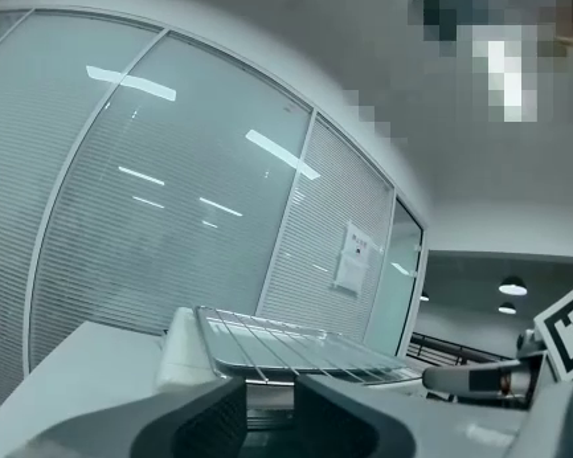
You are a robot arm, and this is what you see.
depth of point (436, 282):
139.7 inches
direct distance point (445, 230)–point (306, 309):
83.3 inches
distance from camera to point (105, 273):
23.7 inches
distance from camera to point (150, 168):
30.0 inches
